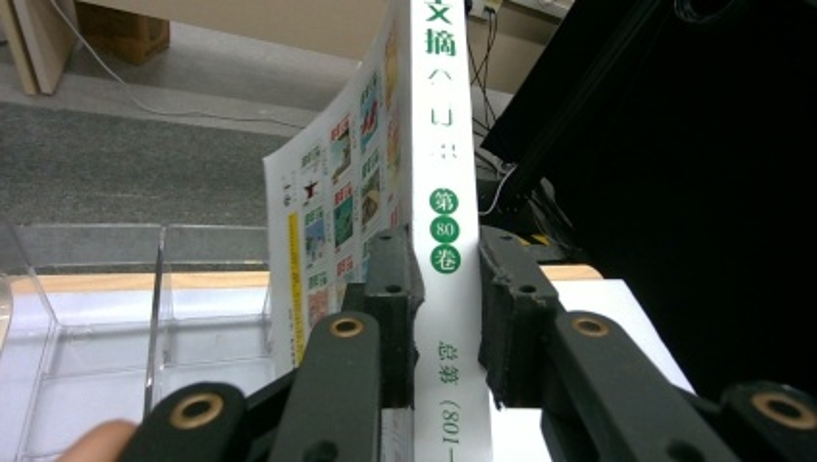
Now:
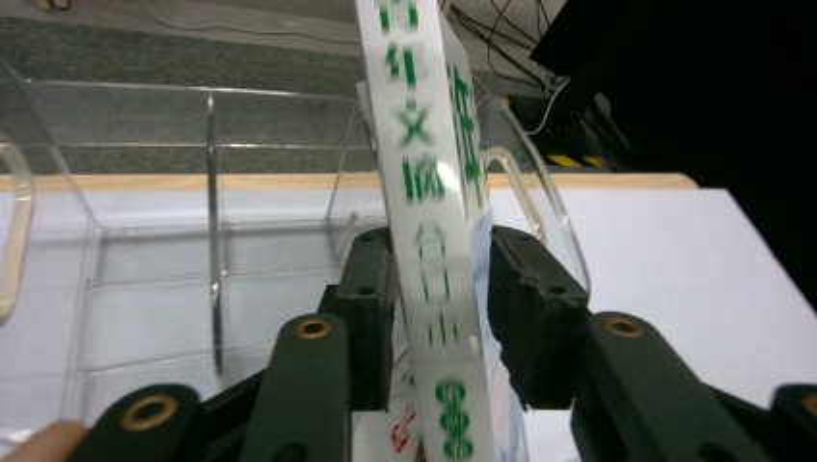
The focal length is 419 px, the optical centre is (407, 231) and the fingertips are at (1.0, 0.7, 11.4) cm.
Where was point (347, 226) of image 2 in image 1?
[277, 321]
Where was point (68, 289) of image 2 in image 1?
[25, 382]
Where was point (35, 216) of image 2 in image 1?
[9, 323]
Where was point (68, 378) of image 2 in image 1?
out of view
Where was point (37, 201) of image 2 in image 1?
[11, 308]
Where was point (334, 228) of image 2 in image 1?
[267, 322]
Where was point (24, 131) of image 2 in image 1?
[8, 259]
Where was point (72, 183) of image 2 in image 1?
[38, 286]
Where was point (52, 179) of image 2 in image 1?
[22, 282]
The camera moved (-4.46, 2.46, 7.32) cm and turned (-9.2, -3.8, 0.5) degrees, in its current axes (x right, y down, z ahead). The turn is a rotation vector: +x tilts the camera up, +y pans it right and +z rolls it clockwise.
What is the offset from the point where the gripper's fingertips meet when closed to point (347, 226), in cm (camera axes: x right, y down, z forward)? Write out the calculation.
Same point in image 1: (277, 321)
Lens distortion: small
With the camera's turn undone = (277, 321) rotated by (9.2, 3.8, -0.5) degrees = (310, 252)
Shift in x = 310 - 347 = -37 px
Pixels from centre = 310 - 407 = -97 px
Depth = (focal length · move right - pixels from centre · move ahead) / shift = (419 · (-4.46) - (-97) · 7.32) / (-37) = (-1868.74 - (-710.04)) / (-37) = -1158.7 / (-37) = 31.3 cm
Right of the camera = (x - centre x) · depth / focal length = (347 - 407) · 31.3 / 419 = -4.5 cm
Down from the camera = (y - centre y) · depth / focal length = (226 - 231) · 31.3 / 419 = -0.4 cm
Offset = (right, down, depth) - fingertips = (-4.5, -0.4, 31.3) - (1.0, 0.7, 11.4) = (-5.5, -1.1, 19.9) cm
If I closed now, would that point be between the fingertips? no
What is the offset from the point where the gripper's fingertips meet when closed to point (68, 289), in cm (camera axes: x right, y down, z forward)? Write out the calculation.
Same point in image 1: (25, 382)
Lens distortion: small
With the camera's turn undone = (25, 382) rotated by (9.2, 3.8, -0.5) degrees = (88, 306)
Shift in x = 88 - 68 = 20 px
Pixels from centre = 88 - 407 = -319 px
Depth = (focal length · move right - pixels from centre · move ahead) / shift = (419 · (-4.46) - (-319) · 7.32) / 20 = (-1868.74 - (-2335.08)) / 20 = 466.34 / 20 = 23.3 cm
Right of the camera ≈ -19.0 cm
Down from the camera ≈ 3.3 cm
Offset = (right, down, depth) - fingertips = (-19.0, 3.3, 23.3) - (1.0, 0.7, 11.4) = (-20.0, 2.6, 11.9) cm
If I closed now, would that point be between the fingertips? no
